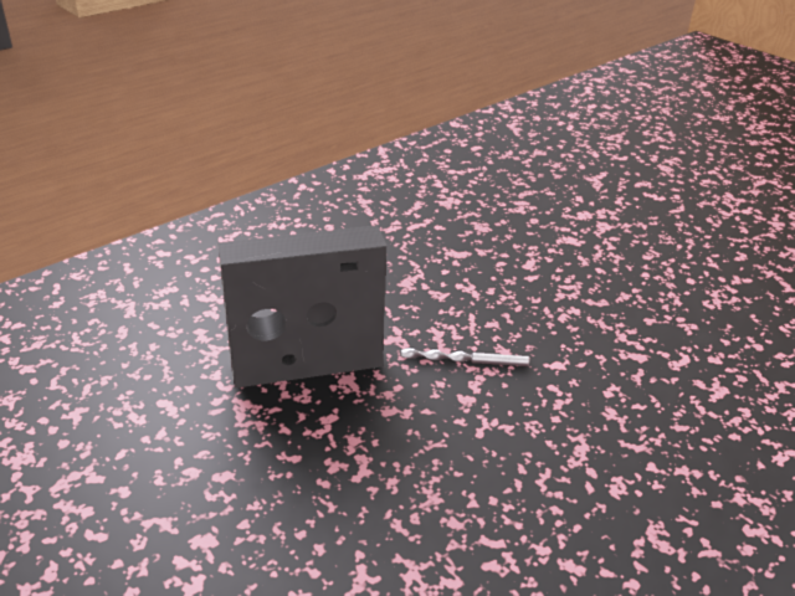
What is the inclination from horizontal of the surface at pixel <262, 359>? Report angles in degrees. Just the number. 90
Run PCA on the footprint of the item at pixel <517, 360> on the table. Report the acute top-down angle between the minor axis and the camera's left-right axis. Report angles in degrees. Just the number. 88
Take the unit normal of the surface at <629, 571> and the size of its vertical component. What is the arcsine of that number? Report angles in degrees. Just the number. 90
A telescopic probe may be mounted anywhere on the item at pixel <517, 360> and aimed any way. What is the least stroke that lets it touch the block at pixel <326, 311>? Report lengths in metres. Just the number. 0.014
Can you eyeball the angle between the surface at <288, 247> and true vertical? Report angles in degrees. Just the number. 90
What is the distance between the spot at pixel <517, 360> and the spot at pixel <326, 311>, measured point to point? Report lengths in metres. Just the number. 0.140
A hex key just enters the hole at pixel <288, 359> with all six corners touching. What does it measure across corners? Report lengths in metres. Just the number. 0.010
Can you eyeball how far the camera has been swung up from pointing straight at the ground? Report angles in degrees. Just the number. 53
